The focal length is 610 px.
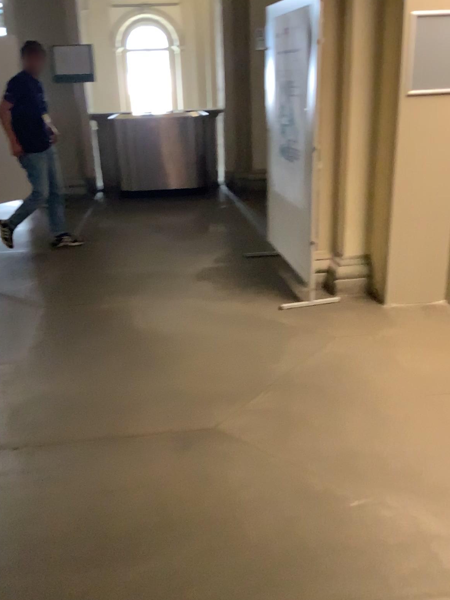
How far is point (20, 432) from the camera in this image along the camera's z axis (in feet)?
9.11

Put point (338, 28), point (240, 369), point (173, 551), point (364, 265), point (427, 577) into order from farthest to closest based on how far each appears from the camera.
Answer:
point (364, 265) → point (338, 28) → point (240, 369) → point (173, 551) → point (427, 577)

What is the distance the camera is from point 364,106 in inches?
157

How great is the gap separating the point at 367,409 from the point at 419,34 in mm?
2173

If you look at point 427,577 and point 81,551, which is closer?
point 427,577

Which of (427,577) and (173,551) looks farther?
(173,551)

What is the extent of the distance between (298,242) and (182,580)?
3.01 meters

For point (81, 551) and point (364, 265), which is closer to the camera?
point (81, 551)

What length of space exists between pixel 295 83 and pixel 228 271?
148 cm

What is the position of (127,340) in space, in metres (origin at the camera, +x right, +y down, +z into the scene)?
(-0.59, 0.24, 3.70)

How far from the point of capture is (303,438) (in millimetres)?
2667

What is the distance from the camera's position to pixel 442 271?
4032 millimetres

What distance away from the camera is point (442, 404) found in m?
2.89

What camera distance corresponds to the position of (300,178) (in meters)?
4.42

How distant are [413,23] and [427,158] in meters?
0.78

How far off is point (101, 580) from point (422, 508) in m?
1.15

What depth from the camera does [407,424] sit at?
2742 millimetres

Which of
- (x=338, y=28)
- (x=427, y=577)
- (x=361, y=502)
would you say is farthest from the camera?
(x=338, y=28)

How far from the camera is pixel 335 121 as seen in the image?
4.12 m

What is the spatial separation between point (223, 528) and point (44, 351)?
1.83m

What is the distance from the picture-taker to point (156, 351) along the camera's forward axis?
353 centimetres

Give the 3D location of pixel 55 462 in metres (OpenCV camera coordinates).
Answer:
(-0.71, 0.67, 2.56)

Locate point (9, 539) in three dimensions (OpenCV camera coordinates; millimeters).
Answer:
(-753, 837, 2147)
